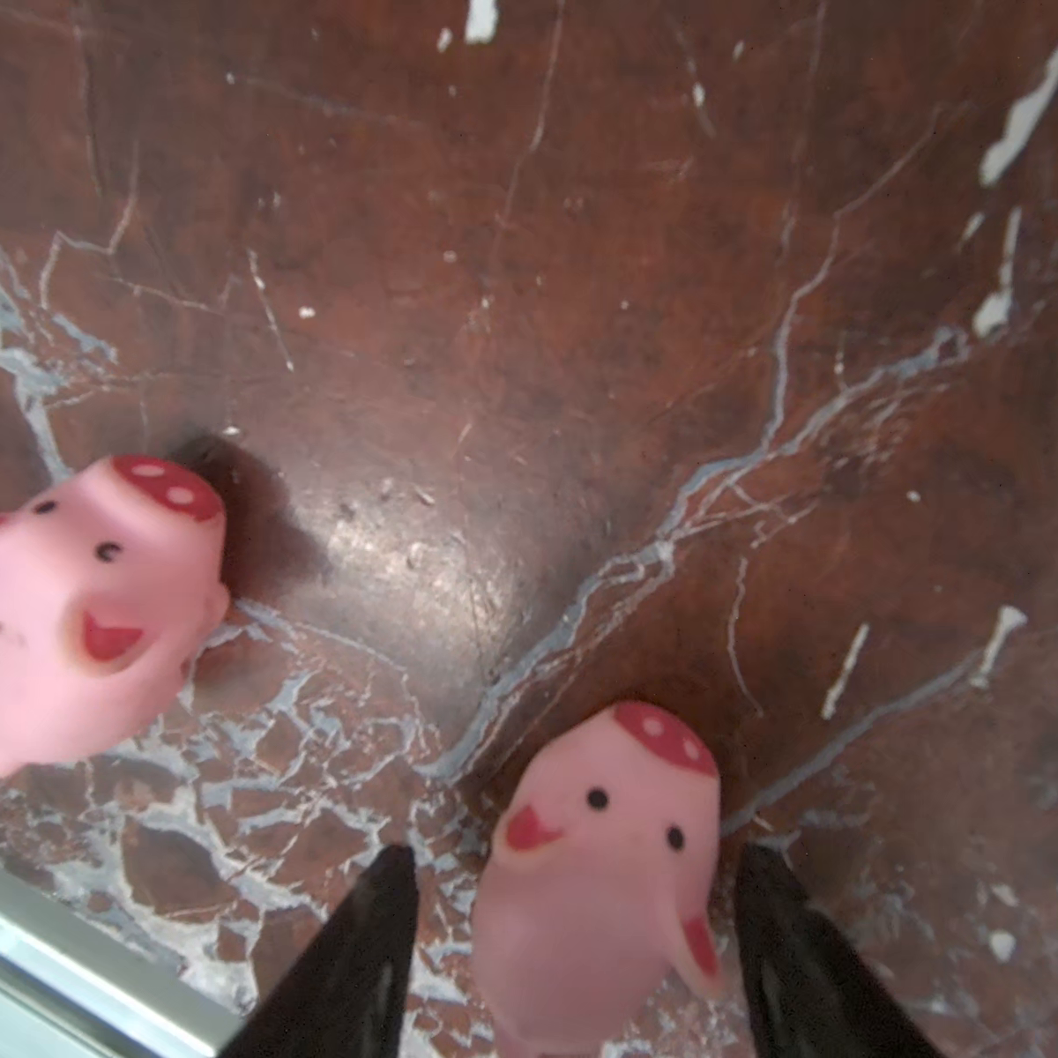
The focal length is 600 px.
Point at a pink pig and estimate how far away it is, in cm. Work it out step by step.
Pixel: (100, 592)
Endpoints: (52, 488), (130, 736)
Span in pixels = √((130 - 52)² + (736 - 488)²) = 260 px
Actual span ≈ 3.8 cm
Distance from the camera = focal length · actual span / span in pixels = 600 · 3.8 / 260 = 8.8 cm
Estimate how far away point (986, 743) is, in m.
0.09
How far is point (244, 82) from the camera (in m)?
0.09
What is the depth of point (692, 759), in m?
0.09
